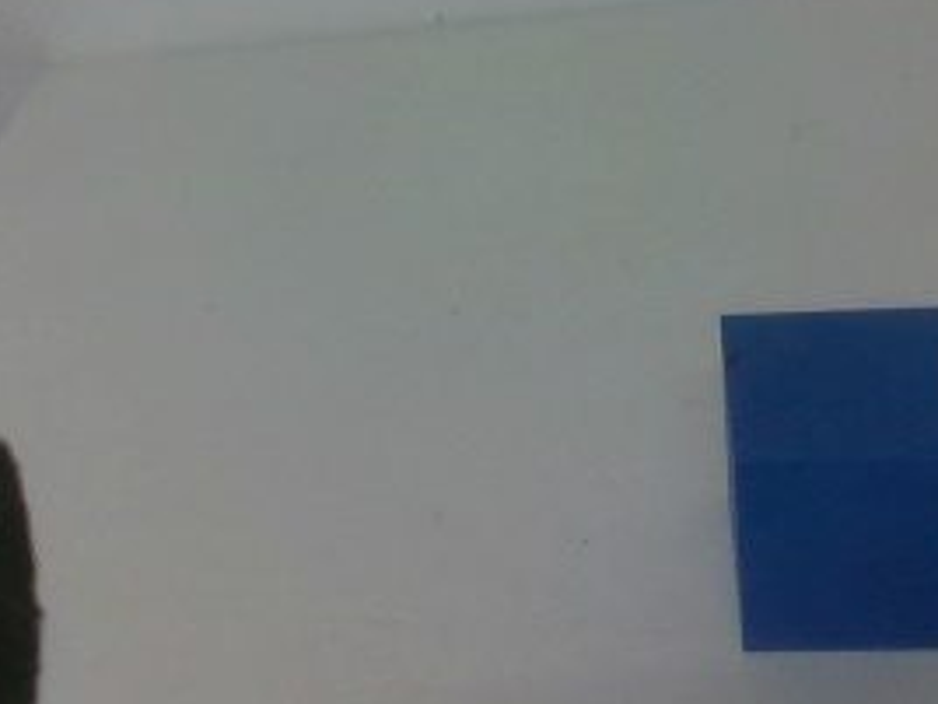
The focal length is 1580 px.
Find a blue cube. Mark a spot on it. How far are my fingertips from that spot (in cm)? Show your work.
Where the fingertips would meet: pixel (543, 522), depth ≈ 11.9 cm
Blue cube: pixel (862, 436), depth ≈ 30.9 cm
Ahead = object depth − fingertip depth = 30.9 − 11.9 = 19.0 cm
Right of the fingertips ≈ 6.8 cm
Down from the fingertips ≈ 2.9 cm
Total distance = √(ahead² + right² + down²) = √(19.0² + 6.8² + 2.9²) = 20.4 cm
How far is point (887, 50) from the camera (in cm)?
58.4
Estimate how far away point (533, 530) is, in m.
0.378
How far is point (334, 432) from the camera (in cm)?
42.3
